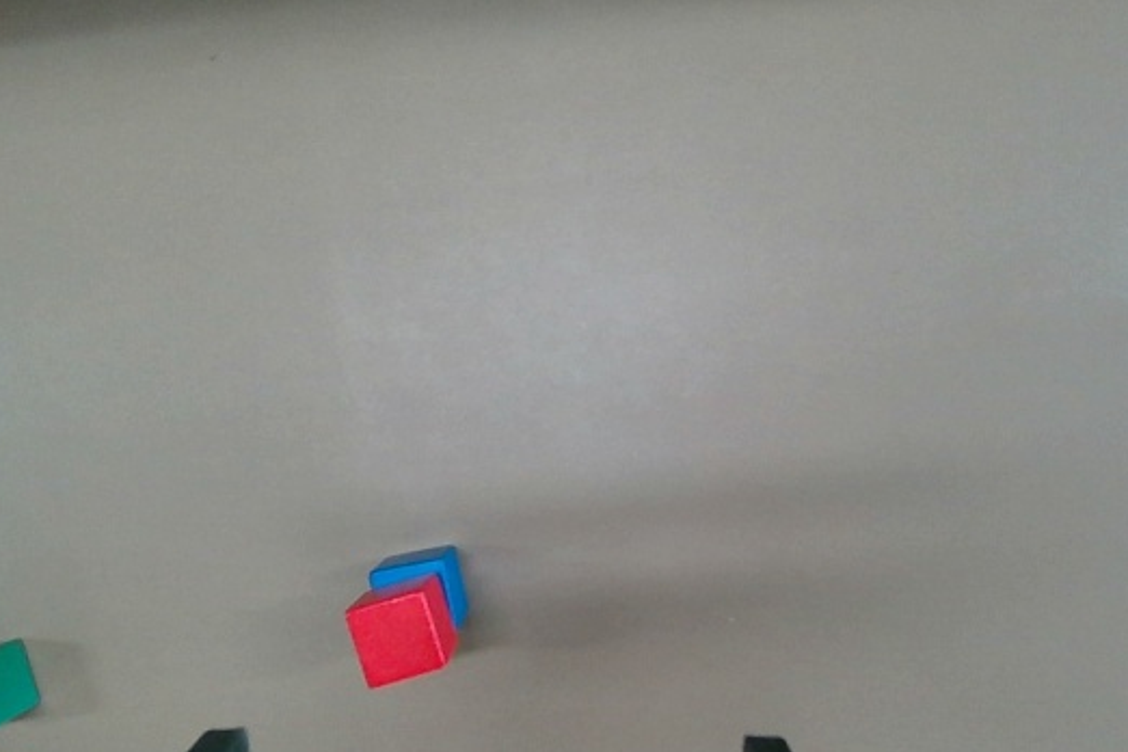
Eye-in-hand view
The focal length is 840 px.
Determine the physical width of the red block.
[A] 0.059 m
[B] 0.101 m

A

